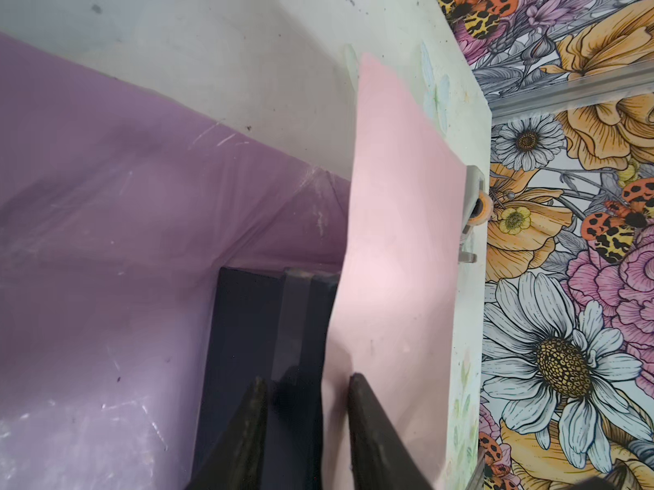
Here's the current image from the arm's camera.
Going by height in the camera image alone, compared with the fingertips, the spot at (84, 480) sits lower.
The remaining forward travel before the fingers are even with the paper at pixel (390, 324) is 2 cm.
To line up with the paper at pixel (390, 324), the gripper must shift right.
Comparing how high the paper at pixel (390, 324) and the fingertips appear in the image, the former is higher.
